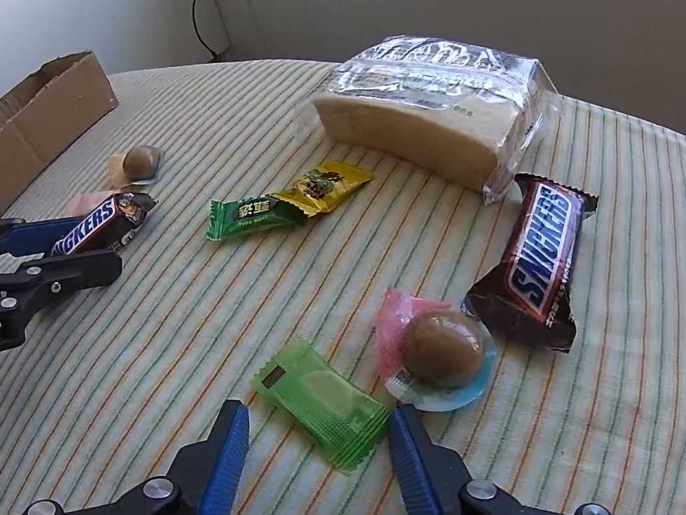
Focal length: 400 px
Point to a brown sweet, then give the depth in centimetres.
442,347, 12 cm
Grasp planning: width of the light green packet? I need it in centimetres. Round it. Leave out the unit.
2
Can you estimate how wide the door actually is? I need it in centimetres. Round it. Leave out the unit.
door not found
